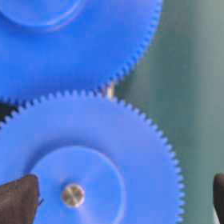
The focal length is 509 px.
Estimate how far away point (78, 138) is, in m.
0.290
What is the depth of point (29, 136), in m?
0.291
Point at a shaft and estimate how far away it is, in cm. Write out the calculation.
Position in the image: (74, 195)
Edges: (73, 183), (73, 207)
Apparent size = 207 − 183 = 24 px
Actual size ≈ 1.3 cm
Distance from the camera = focal length × actual size ÷ apparent size = 509 × 1.3 ÷ 24 = 27.6 cm
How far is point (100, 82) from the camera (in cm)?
31.3
